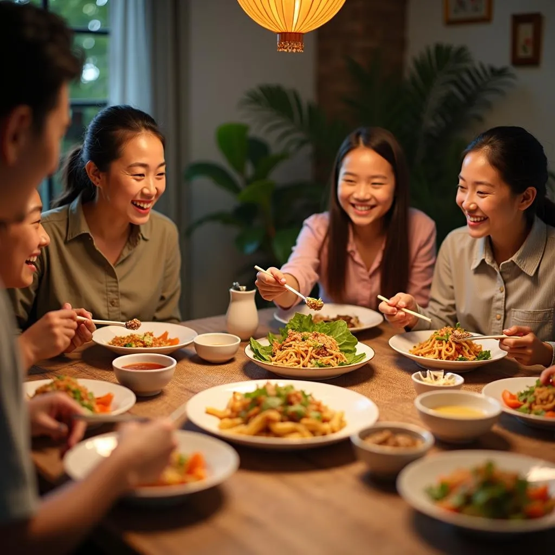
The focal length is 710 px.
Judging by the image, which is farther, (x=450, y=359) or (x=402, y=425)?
(x=450, y=359)

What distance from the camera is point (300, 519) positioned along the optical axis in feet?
4.28

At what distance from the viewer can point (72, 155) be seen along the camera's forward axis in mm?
2760

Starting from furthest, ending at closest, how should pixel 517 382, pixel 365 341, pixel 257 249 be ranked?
pixel 257 249 > pixel 365 341 > pixel 517 382

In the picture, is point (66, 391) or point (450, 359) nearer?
point (66, 391)

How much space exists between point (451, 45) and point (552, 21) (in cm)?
65

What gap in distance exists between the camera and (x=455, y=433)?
62.9 inches

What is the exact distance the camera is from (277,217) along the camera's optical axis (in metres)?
4.84

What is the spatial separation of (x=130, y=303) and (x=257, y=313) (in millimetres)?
487

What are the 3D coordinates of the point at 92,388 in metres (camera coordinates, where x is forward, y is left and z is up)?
(1.84, 0.48, -0.29)

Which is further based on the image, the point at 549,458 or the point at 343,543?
the point at 549,458

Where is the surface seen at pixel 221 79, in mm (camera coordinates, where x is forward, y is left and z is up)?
(4793, 375, 1336)

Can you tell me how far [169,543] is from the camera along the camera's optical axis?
123 centimetres

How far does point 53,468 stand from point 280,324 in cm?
133

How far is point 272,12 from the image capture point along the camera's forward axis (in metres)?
2.24

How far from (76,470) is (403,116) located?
3773mm

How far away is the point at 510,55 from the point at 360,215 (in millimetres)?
2231

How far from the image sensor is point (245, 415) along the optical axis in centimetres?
162

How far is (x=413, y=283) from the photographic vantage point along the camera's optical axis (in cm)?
297

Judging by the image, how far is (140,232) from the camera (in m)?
2.77

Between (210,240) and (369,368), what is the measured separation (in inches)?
117

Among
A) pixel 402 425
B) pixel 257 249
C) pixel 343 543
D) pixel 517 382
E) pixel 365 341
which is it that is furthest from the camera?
pixel 257 249

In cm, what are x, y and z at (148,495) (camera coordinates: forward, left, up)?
(128, 23, -39)
